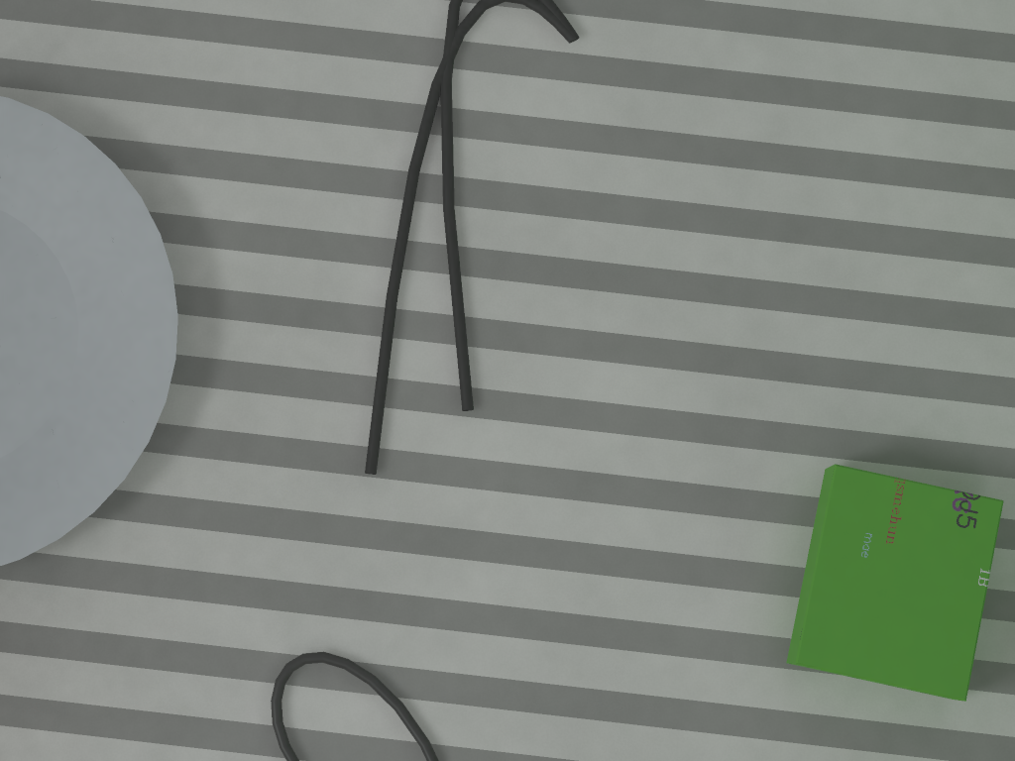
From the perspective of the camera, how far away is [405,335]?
881 millimetres

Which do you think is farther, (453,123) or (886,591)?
(453,123)

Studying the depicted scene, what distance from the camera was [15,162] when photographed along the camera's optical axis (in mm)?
879

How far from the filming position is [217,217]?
0.89 meters

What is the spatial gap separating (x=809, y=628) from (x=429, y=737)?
0.547ft

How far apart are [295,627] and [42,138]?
238 millimetres

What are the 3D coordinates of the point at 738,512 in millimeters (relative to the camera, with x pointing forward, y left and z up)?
(872, -100, -57)

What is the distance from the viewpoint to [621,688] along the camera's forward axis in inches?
33.95

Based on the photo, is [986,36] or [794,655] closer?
[794,655]

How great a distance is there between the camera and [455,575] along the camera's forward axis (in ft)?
2.85

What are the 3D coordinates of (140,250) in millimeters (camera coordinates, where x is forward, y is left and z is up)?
(870, 158, 56)

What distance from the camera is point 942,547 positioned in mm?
842

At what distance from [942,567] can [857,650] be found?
1.95 inches

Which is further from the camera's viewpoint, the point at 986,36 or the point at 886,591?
the point at 986,36

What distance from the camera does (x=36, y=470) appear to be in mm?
865

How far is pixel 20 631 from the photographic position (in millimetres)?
865

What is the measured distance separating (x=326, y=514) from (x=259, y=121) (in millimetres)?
176

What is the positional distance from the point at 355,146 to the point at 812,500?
252 mm

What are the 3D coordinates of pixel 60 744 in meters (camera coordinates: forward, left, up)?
(0.859, 0.189, -0.154)

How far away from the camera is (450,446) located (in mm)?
875

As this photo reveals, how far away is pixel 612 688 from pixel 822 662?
0.09 m
